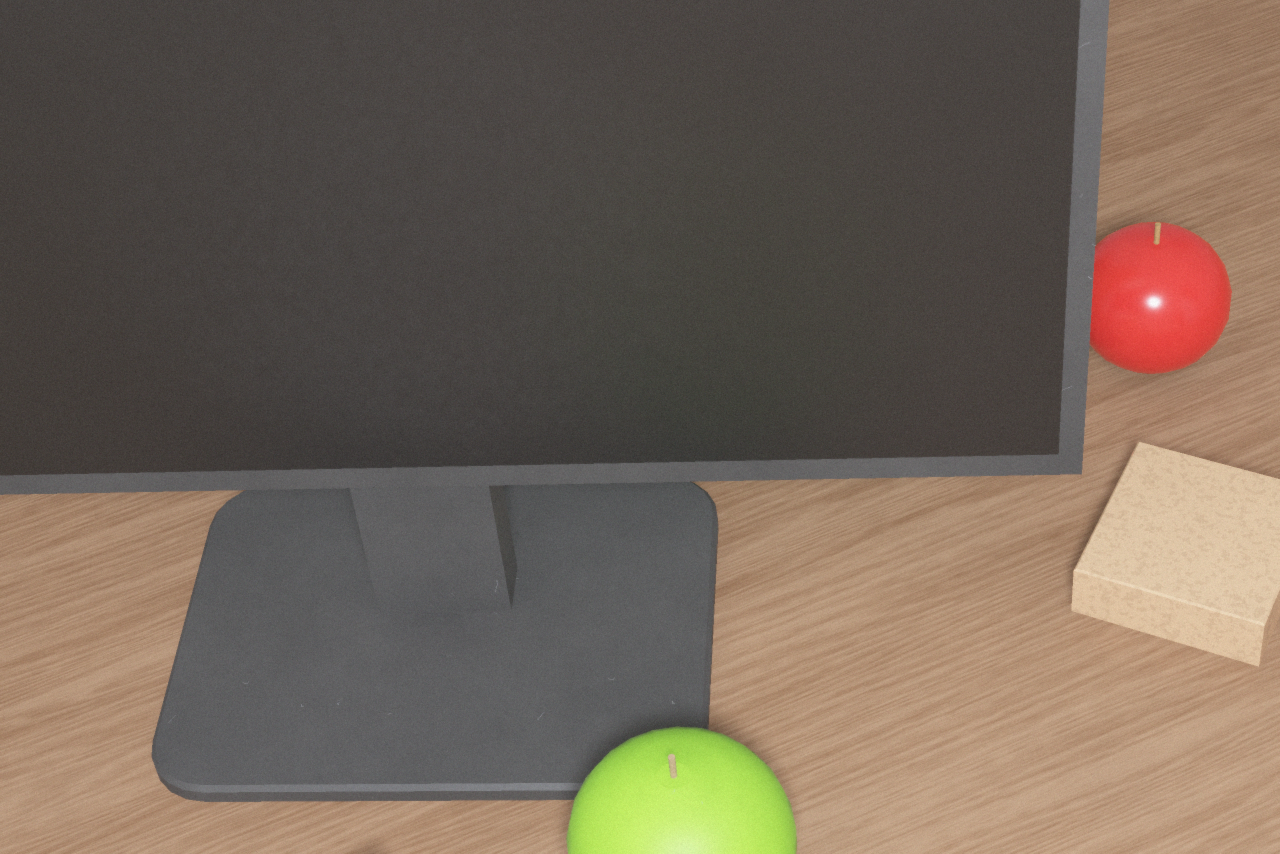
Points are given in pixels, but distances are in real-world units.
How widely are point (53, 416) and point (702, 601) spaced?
26.7 cm

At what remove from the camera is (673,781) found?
2.686 feet

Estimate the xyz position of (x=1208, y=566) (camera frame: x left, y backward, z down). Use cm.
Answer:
(-22.4, -93.7, 5.5)

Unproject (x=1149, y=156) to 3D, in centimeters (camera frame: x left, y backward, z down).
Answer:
(-25.1, -117.2, -13.3)

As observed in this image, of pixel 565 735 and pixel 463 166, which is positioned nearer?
pixel 463 166

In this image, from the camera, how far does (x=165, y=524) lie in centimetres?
104.2

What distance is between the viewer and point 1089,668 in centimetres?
93.7

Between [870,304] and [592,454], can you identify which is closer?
[870,304]

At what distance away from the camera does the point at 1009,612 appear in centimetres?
96.2

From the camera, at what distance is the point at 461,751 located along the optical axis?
0.92m

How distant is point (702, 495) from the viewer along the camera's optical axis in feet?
3.32

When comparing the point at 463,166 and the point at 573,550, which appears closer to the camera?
the point at 463,166

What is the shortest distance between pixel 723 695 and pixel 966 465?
14.0 cm

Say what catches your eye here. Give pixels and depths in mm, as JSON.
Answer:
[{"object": "box", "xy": [1186, 554], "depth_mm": 943}]

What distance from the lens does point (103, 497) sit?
1058 mm

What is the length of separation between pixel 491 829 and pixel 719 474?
16.1 cm

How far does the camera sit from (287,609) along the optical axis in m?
0.98

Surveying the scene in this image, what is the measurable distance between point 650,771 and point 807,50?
0.829 feet
